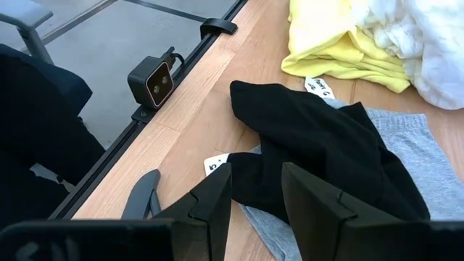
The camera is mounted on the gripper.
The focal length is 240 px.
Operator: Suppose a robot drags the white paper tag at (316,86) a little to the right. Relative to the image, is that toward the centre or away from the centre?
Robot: away from the centre
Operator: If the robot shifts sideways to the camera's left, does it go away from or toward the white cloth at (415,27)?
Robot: away from
